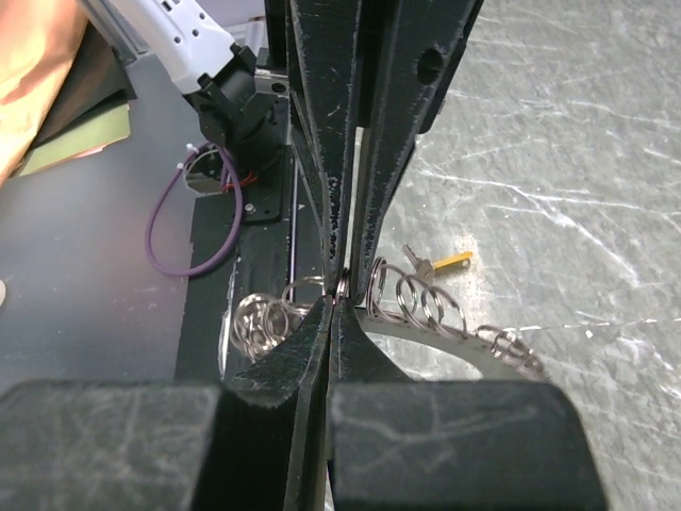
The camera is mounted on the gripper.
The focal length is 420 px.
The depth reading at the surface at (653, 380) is 0.359 m.
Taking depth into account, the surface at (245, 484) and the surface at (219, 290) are 0.447 m apart.
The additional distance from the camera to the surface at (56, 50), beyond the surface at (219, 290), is 0.205 m.
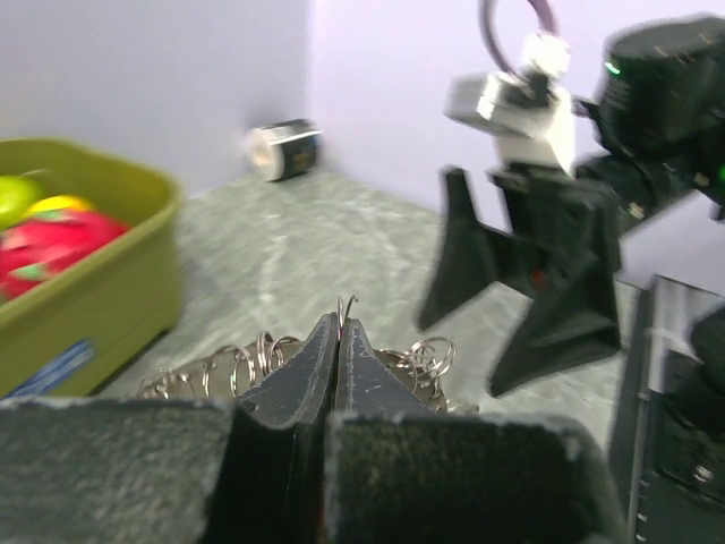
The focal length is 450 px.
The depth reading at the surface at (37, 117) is 0.530 m.
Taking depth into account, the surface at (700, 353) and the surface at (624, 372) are 0.115 m apart.
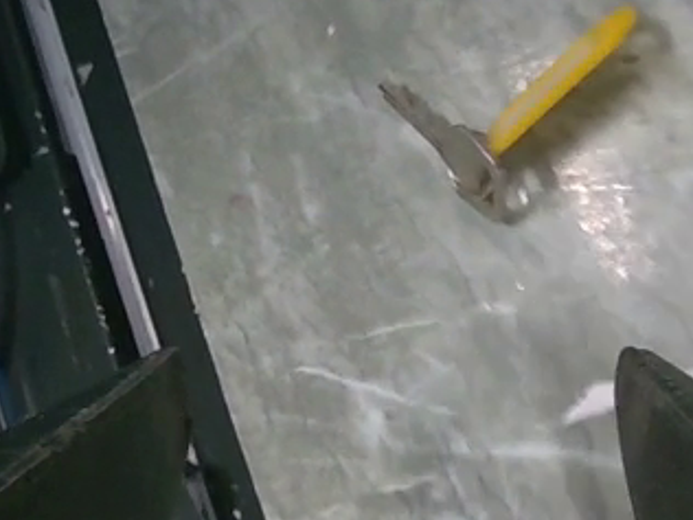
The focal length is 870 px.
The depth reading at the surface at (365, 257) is 0.242 m.
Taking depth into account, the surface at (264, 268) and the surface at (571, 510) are 0.113 m apart.
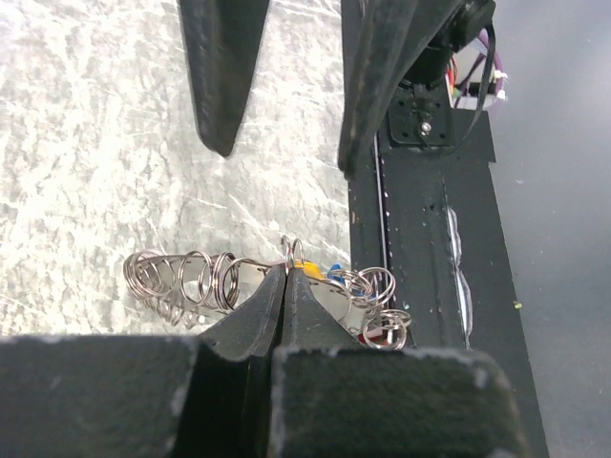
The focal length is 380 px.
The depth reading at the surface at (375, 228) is 0.366 m.
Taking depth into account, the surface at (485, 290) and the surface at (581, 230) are 0.127 m apart.
